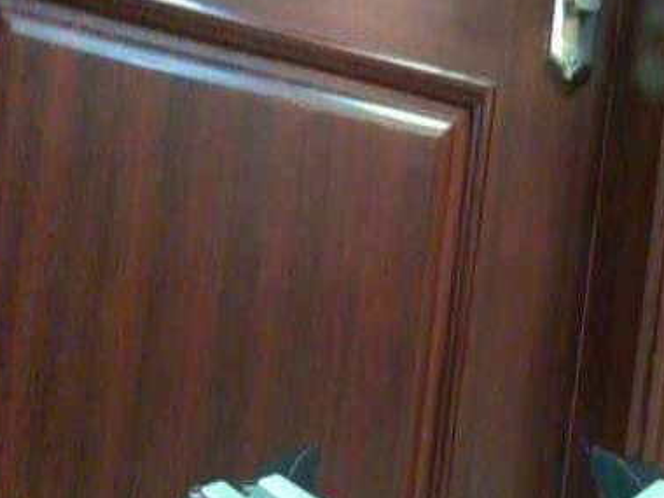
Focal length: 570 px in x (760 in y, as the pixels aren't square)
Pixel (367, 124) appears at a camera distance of 51.1cm.
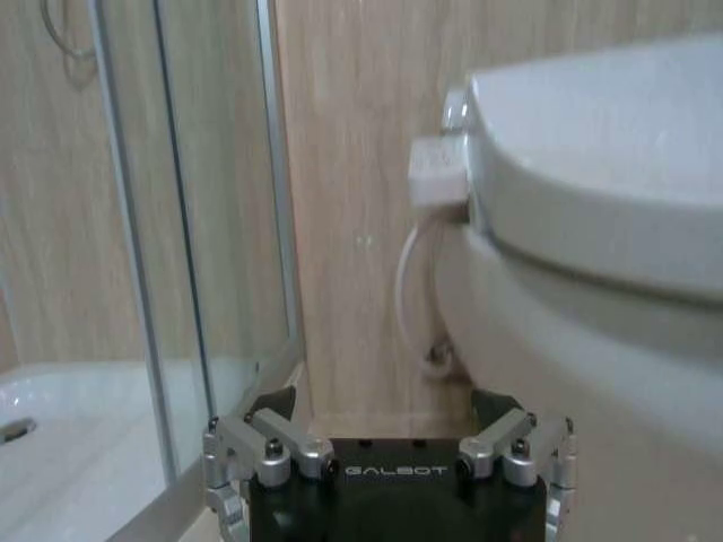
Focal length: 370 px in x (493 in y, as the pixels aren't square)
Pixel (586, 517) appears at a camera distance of 31.1cm.
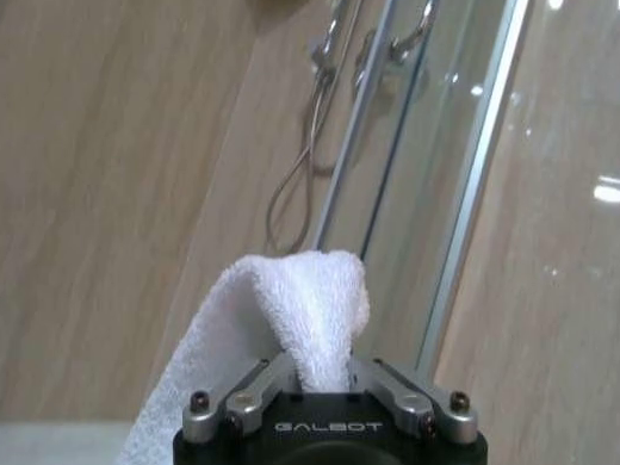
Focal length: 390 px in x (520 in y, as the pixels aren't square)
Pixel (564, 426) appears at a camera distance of 70.0cm.
